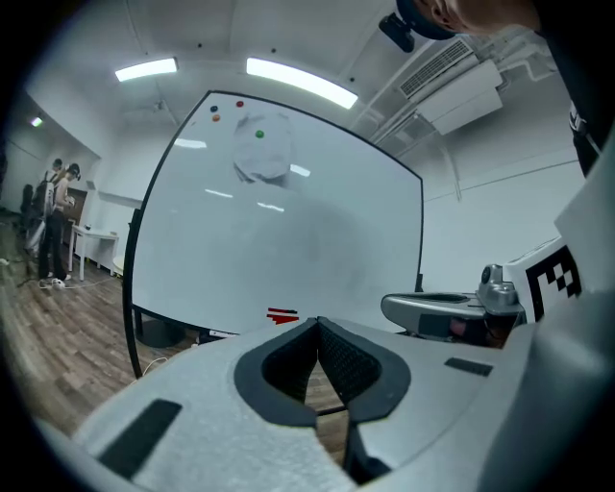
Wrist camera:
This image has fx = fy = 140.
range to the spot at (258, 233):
439 millimeters
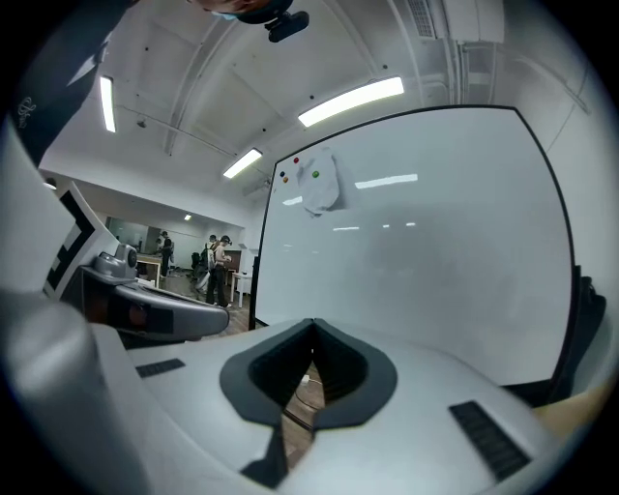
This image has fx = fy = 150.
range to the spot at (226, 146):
2381 millimeters
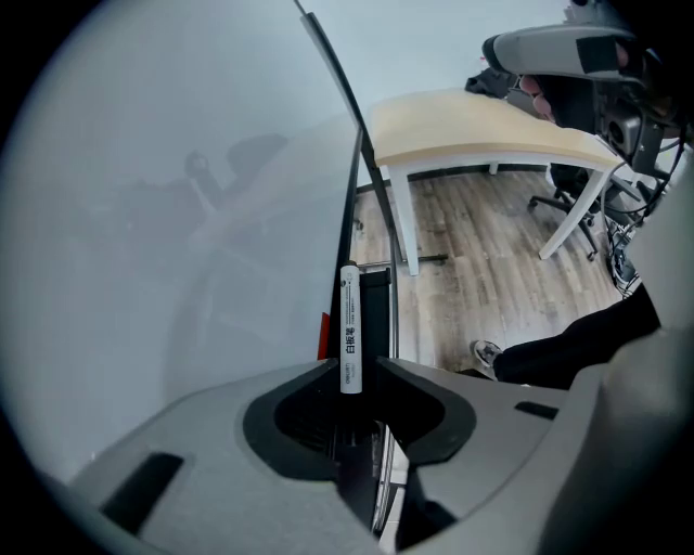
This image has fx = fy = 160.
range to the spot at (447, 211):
1215 millimeters
